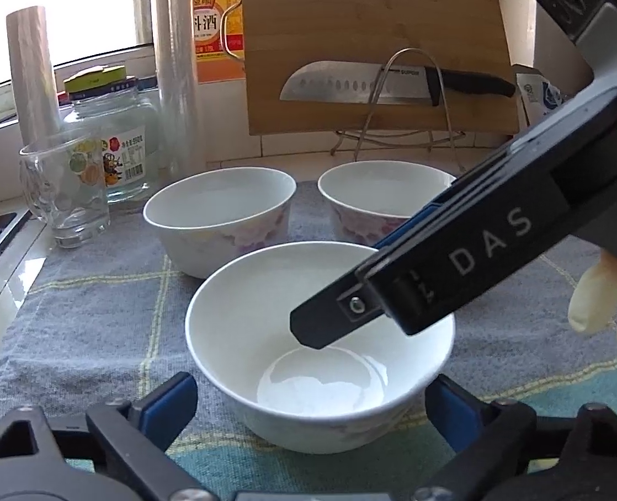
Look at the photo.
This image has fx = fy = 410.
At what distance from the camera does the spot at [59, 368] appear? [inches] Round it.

The range from the camera to the spot at [59, 368] is 8 in.

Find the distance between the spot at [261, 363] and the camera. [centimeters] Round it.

In camera coordinates, the spot at [261, 363] has a depth of 18 cm.

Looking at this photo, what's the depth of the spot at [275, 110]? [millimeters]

The z-distance from the camera to the spot at [275, 110] is 442 mm.

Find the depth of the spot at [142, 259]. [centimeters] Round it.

The estimated depth of the spot at [142, 259] from the camera is 32 cm.

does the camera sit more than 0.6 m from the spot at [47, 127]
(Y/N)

N

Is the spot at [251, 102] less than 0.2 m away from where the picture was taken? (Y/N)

N

